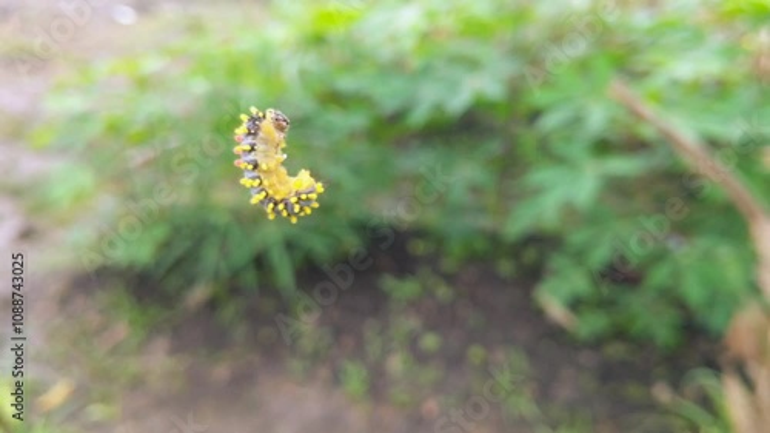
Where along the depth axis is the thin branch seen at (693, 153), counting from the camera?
1.146 m
